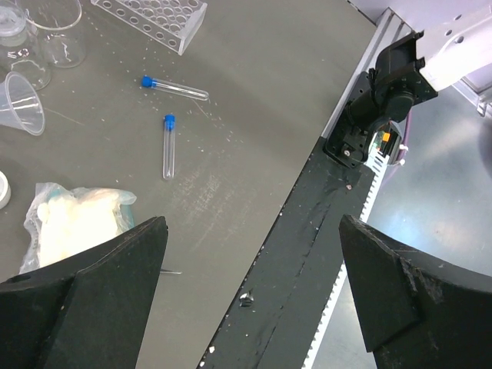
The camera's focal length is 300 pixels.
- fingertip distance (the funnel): 295 mm
